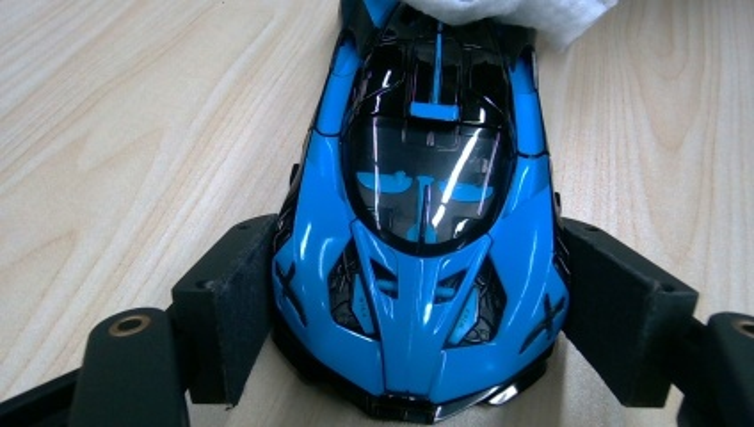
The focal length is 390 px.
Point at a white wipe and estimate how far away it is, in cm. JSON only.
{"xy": [561, 18], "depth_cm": 9.6}
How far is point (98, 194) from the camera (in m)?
0.119
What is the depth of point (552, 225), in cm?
7.9
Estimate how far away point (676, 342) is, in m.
0.063
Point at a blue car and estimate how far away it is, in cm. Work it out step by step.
Pixel: (420, 271)
Endpoints: (291, 190), (561, 244)
Size in pixels = sqrt((561 - 291)**2 + (244 - 190)**2) = 275 px
Actual size ~ 5.8 cm
Depth = focal length * actual size / size in pixels = 390 * 5.8 / 275 = 8.2 cm
